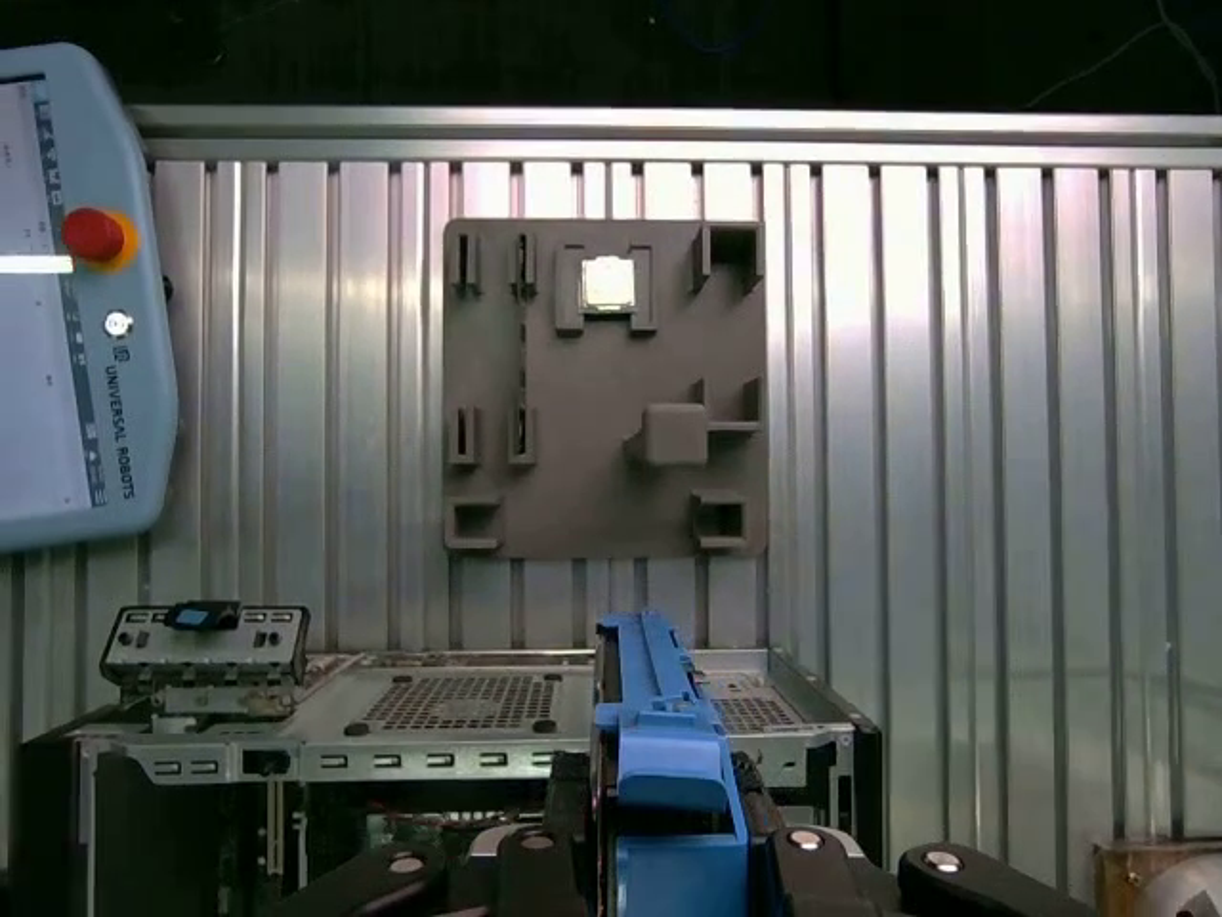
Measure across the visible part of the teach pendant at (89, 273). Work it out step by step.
Actual size ≈ 28.7 cm
Edge pixels: (89, 56), (89, 539)
Size in the image = 539 - 56 = 483 px
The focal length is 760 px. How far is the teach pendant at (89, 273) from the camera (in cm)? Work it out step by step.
Distance from the camera = focal length · actual size / size in the image = 760 · 28.7 / 483 = 45.2 cm
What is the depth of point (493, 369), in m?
0.480
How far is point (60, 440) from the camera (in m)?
0.446
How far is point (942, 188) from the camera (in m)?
0.503
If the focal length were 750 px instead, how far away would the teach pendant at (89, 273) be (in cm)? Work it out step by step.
Distance from the camera = focal length · actual size / size in the image = 750 · 28.7 / 483 = 44.6 cm
